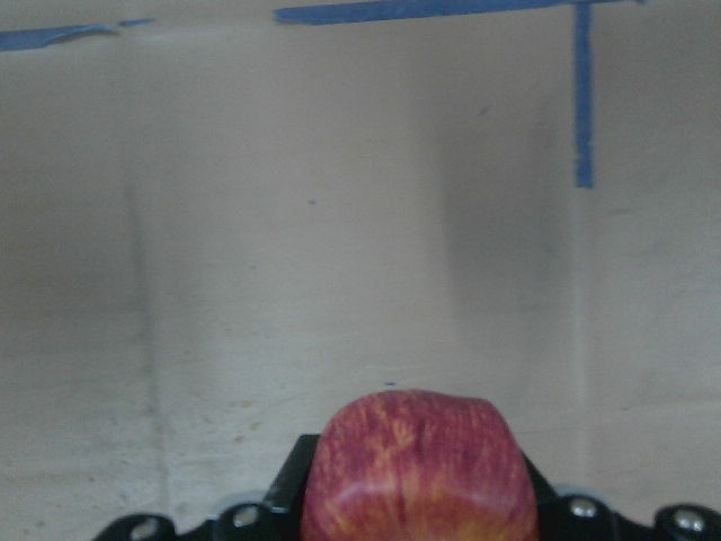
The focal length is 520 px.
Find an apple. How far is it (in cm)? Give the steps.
Location: (411, 464)
Edge pixels: (311, 465), (524, 465)
Size in pixels = 524 − 311 = 213 px
True size ≈ 5.2 cm
Distance from the camera = focal length × true size / size in pixels = 520 × 5.2 / 213 = 12.7 cm
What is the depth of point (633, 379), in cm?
30.5
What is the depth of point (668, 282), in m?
0.300
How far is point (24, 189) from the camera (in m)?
0.282
